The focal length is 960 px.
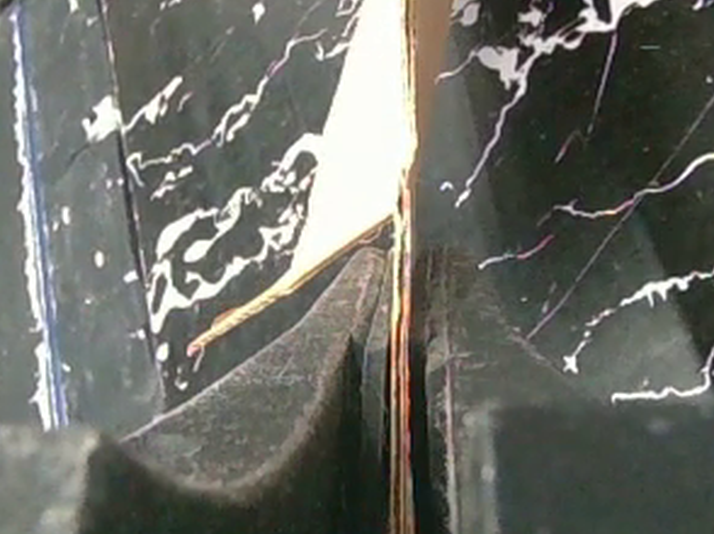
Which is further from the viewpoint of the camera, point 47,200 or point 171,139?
point 47,200

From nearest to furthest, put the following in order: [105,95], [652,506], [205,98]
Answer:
[652,506]
[205,98]
[105,95]

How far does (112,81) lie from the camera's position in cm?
46.3

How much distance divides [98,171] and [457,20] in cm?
21.4

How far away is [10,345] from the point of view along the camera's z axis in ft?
1.58

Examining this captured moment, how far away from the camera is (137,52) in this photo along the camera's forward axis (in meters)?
0.45

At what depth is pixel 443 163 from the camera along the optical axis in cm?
30.7

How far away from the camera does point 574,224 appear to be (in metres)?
0.27

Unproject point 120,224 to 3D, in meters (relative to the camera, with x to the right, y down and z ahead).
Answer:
(-0.104, -0.020, 0.437)

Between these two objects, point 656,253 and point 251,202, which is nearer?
point 656,253

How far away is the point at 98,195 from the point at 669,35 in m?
0.29

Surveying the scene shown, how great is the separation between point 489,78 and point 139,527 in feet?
0.88

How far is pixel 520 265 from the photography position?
28.0 cm

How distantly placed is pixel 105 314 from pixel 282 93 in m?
0.13

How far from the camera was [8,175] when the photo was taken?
1.679 ft

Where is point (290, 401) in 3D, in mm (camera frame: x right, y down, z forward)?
(-6, 12, 88)

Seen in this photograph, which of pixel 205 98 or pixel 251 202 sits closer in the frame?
pixel 251 202

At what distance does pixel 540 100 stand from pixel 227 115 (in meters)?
0.15

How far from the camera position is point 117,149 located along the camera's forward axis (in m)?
0.45

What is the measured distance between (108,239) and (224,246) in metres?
0.09

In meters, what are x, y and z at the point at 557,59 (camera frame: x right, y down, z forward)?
(0.061, -0.063, 0.281)

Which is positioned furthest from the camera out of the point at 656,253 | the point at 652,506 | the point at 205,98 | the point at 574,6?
the point at 205,98

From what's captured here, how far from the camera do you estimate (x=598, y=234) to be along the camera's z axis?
26.4cm
